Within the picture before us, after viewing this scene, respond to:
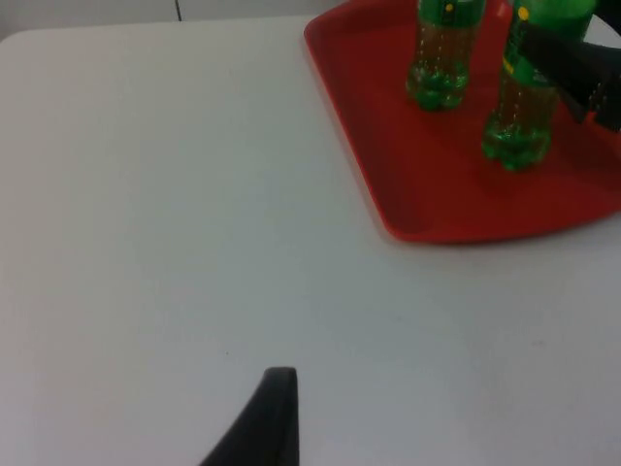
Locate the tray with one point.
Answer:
(436, 183)

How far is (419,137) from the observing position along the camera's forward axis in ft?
1.931

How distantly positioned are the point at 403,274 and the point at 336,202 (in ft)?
0.316

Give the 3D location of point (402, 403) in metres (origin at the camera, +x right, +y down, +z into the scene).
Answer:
(0.061, 0.111, 0.414)

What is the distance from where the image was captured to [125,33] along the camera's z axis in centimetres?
71.0

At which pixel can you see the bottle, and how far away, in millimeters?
[519,120], 519 millimeters

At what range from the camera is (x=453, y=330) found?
0.451 m

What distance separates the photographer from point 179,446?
0.396 meters

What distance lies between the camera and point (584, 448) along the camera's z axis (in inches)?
15.51

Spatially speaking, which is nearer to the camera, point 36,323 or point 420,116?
point 36,323

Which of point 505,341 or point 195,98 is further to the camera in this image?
point 195,98

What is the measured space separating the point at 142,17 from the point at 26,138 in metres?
0.222

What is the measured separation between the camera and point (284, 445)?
0.087 meters

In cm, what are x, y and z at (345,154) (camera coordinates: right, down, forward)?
(3.0, -8.6, 57.6)

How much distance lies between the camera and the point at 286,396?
0.101m

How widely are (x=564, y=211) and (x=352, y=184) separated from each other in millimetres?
187

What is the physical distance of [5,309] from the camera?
464mm

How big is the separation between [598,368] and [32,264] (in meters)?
0.445

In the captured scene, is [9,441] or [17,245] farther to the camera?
[17,245]
